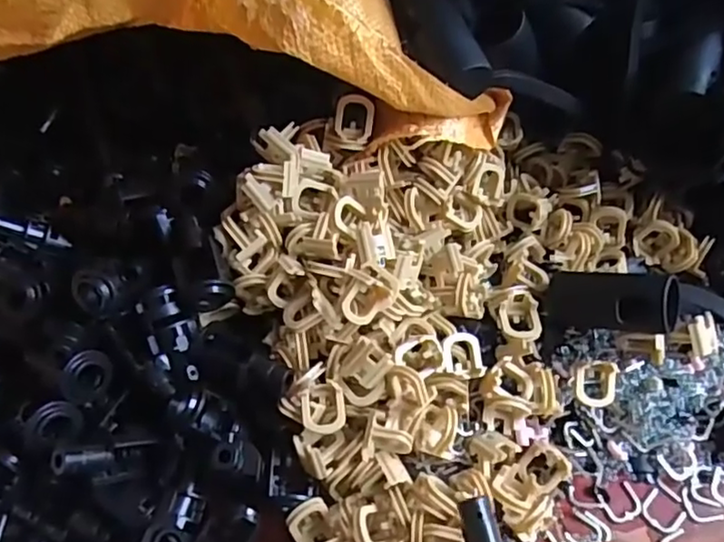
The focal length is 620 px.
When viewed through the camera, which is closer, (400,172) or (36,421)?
(36,421)

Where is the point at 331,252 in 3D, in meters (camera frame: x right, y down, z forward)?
(-0.016, -0.010, 0.323)

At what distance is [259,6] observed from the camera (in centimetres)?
27.7

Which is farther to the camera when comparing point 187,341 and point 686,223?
point 686,223

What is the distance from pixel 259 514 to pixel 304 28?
9.24 inches

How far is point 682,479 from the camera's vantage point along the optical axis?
12.69 inches

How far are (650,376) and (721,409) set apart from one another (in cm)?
4.2

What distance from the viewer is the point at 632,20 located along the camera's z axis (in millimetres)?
335

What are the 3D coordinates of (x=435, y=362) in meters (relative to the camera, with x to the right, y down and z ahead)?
(0.038, 0.047, 0.317)

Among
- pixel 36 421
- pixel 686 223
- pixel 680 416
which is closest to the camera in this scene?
pixel 36 421

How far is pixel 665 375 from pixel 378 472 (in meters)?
0.164

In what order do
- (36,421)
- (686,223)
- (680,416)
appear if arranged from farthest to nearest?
1. (686,223)
2. (680,416)
3. (36,421)

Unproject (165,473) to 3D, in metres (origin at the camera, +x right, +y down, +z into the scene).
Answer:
(-0.102, 0.105, 0.320)

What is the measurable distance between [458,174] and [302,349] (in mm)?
137

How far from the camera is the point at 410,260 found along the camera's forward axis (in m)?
0.330

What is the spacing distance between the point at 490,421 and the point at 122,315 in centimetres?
20.2

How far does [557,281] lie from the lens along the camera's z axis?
36.3 cm

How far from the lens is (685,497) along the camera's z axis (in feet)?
1.049

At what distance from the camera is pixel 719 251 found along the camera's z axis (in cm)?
37.8

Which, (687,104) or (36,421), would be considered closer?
(36,421)

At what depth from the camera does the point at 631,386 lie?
334 mm

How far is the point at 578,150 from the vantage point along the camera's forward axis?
396mm

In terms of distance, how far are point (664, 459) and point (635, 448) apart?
15 millimetres
